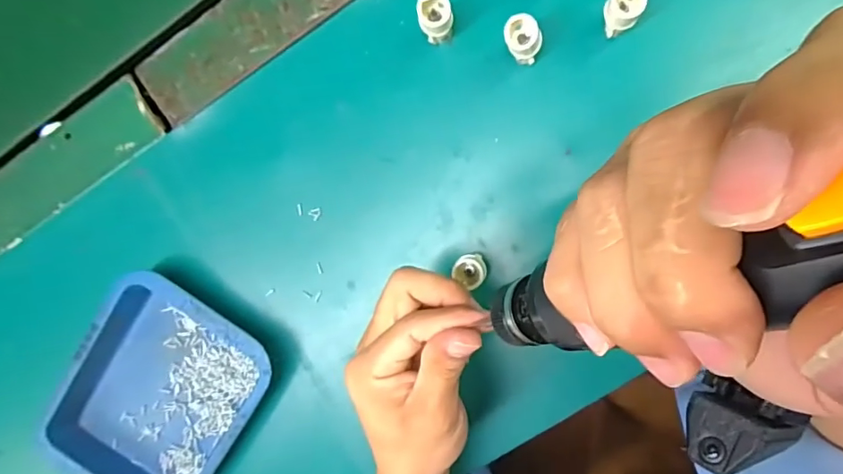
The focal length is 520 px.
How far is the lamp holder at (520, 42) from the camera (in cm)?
31.1
